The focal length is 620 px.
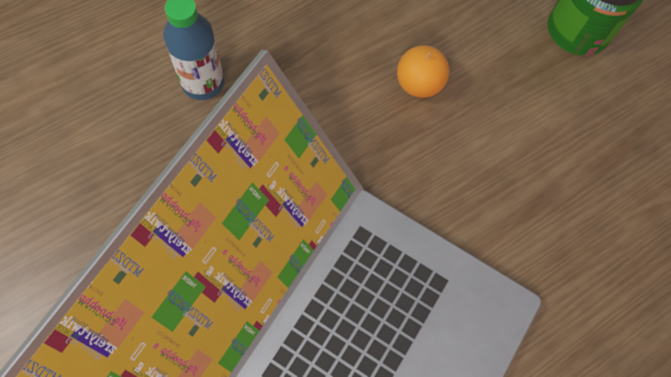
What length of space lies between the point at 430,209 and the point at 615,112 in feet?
0.873

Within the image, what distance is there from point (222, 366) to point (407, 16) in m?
0.481

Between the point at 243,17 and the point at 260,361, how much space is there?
1.384ft

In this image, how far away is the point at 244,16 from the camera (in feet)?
2.571

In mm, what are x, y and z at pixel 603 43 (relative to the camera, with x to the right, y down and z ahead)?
(327, -176, 758)

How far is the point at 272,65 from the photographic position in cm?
56.0

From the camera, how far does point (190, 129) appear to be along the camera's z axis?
2.380ft

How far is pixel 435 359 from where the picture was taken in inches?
24.91

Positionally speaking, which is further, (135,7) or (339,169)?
(135,7)

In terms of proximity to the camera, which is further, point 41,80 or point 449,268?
point 41,80

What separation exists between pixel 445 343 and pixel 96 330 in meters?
0.338

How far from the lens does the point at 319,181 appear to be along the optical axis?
640 mm

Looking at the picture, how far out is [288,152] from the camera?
59.9 cm

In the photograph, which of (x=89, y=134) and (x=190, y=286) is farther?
(x=89, y=134)

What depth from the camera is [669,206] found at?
71.7 centimetres

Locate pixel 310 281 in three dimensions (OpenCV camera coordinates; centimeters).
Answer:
(-2.6, 9.8, 65.6)

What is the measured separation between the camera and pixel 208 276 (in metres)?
0.562

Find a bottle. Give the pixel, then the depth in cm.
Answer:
[192,50], 64.5 cm
